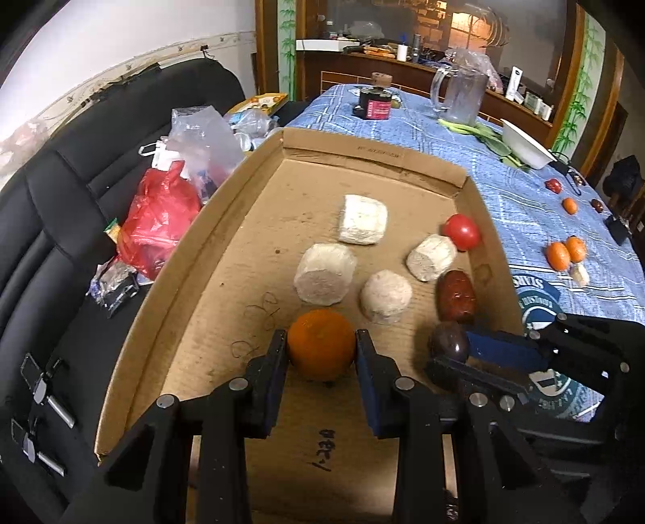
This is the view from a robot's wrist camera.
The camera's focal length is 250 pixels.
**Which is farther away in this picture, the dark red fruit at 456,296 or the cardboard tray at 169,282? Answer in a sentence.**
For the dark red fruit at 456,296 versus the cardboard tray at 169,282, the deeper object is the dark red fruit.

**The cardboard tray at 169,282 and the red bag at 159,226: distance in millimeters? Answer in a sentence.**
The straight-line distance between the cardboard tray at 169,282 and the red bag at 159,226 is 427 mm.

**Between the dark round fruit at 448,343 and the tomato at 462,231, which is at greater depth? Answer in a sentence.**
Depth comparison of the dark round fruit at 448,343 and the tomato at 462,231: the farther is the tomato.

**Can you tell how far the red bag at 159,226 is from the camera in millimeters? Answer in a sentence.**
The camera is separated from the red bag at 159,226 by 437 mm.

